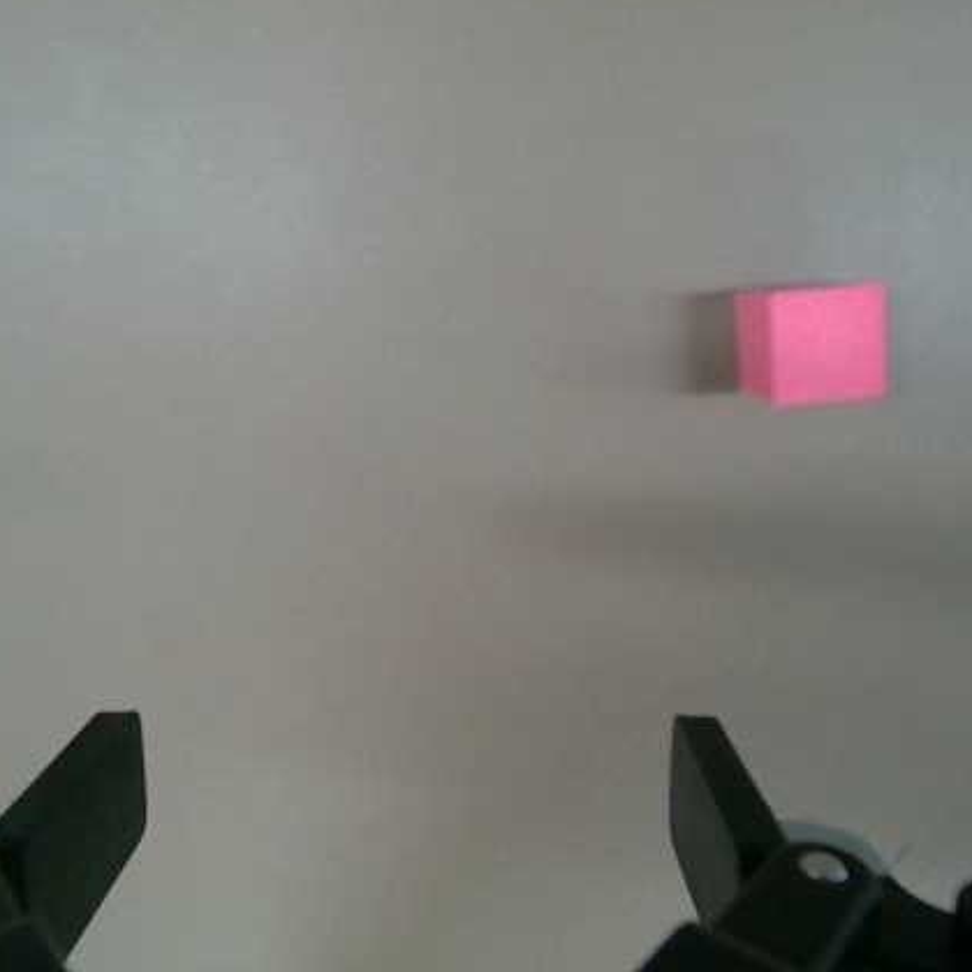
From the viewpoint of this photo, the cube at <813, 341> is 0.46m away.
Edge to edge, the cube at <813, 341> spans 0.08m.
